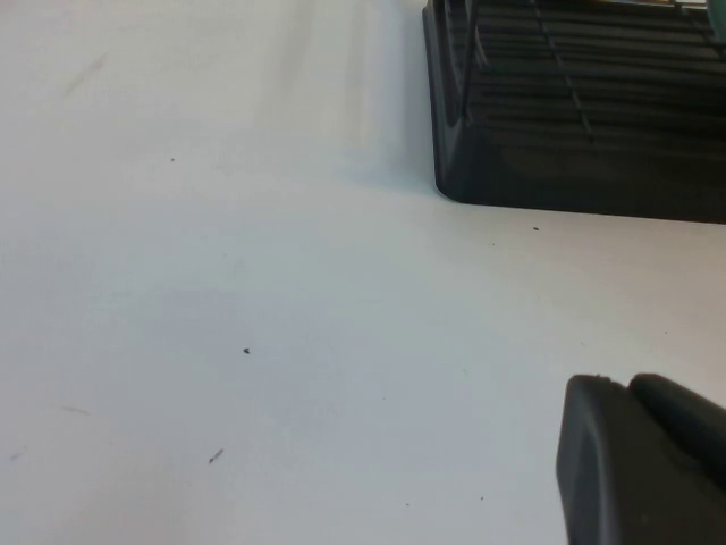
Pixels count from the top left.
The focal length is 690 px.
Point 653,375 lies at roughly 284 mm from the camera.
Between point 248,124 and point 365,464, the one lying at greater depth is point 248,124.
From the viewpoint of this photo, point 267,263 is 343 mm away.
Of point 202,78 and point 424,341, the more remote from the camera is point 202,78.
